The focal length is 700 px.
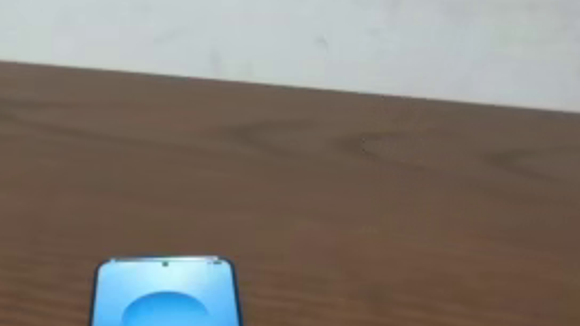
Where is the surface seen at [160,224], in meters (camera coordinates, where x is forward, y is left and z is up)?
(0.420, 0.080, -0.038)

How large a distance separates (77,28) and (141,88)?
77 millimetres

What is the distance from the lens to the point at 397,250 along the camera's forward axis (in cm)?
42.2

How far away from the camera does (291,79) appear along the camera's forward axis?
2.020ft

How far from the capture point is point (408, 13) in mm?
588

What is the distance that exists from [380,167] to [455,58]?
0.496ft

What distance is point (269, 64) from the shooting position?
0.61 m

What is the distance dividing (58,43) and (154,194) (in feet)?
0.75

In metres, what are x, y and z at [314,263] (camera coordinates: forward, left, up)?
(0.402, -0.013, -0.058)

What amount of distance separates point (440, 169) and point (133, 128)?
0.23m

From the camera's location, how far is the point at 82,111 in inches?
21.25

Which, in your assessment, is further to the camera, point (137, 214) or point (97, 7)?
point (97, 7)

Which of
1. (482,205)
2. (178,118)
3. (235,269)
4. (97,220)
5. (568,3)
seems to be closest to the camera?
(235,269)

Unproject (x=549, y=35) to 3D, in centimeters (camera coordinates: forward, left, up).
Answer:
(60.0, -21.2, 10.5)

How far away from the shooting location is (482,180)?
0.51m

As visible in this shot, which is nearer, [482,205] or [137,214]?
[137,214]

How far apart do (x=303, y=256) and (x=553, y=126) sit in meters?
0.31

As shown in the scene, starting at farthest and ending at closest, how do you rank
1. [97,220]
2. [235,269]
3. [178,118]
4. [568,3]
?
1. [568,3]
2. [178,118]
3. [97,220]
4. [235,269]

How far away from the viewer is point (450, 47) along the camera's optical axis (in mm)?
603

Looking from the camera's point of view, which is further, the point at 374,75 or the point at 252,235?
the point at 374,75

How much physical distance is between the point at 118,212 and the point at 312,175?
0.14 meters

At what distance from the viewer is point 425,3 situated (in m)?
0.58

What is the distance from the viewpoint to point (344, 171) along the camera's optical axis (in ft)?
1.64
